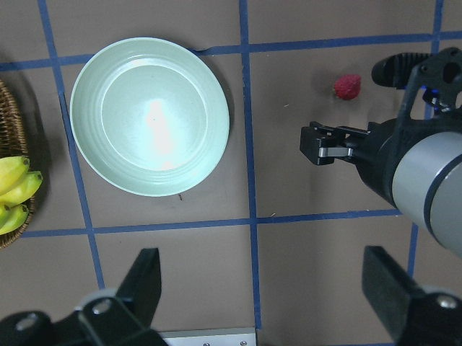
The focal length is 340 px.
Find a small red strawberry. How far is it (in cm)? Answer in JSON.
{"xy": [347, 86], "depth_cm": 41.0}
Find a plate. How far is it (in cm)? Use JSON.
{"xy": [149, 114], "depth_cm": 43.5}
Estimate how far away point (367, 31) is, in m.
0.41
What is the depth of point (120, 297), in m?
0.11
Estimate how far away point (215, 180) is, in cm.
47.1
